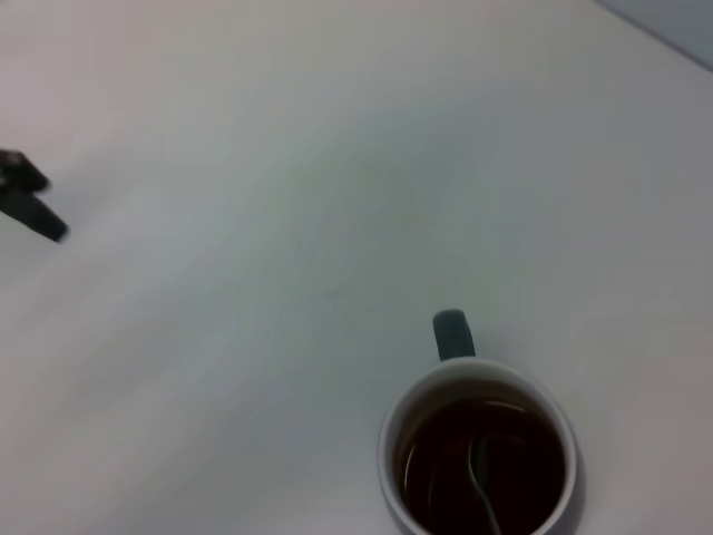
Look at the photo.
- Based on this photo, what's the distance between the cup near [478, 459] and point [153, 133]?
- Approximately 35.6 cm.
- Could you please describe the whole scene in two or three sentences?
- A mug with a pale rim and a dark handle stands on a plain, light-coloured surface, seen from above. It holds a dark liquid with what looks like a spoon in it. A blurry black object pokes in at the left edge, and most of the surface is empty.
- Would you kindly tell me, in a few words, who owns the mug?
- The photo can't show that.
- What's nearer the camera in this picture, the cup near [478, 459] or point [153, 133]?
- The cup near [478, 459].
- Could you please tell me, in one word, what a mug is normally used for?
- Drinking
